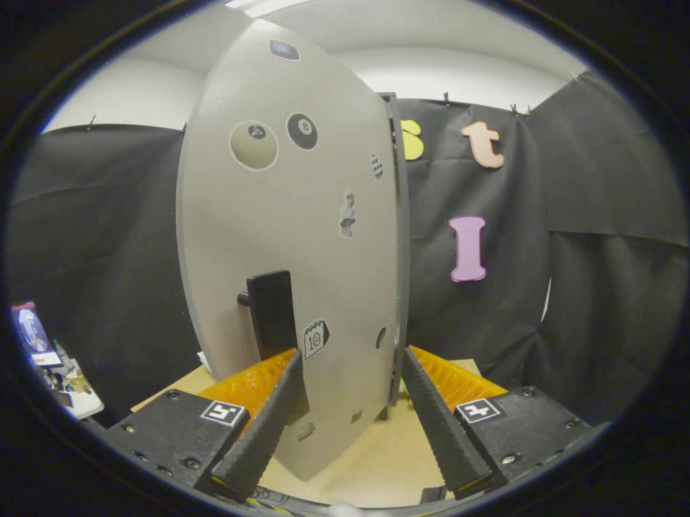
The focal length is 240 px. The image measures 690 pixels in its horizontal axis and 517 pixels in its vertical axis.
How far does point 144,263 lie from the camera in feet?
3.029

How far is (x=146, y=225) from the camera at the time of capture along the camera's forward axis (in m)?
0.931

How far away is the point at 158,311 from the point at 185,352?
321 mm

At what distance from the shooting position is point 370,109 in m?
0.331

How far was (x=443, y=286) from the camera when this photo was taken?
0.961m

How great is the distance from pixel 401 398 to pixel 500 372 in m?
0.713

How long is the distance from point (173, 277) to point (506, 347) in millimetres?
1800

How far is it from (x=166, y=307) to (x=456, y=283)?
4.839ft

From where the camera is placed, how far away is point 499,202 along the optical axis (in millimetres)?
851

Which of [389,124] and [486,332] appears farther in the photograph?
[486,332]

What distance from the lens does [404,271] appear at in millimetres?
421

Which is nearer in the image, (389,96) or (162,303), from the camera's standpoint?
(389,96)

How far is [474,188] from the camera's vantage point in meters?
0.874

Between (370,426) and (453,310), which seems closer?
(370,426)

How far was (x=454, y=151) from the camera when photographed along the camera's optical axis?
870 millimetres

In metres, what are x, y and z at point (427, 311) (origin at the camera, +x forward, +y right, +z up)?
(0.991, 0.371, -0.270)

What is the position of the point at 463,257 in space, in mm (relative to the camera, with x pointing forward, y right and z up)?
(923, 507, 10)
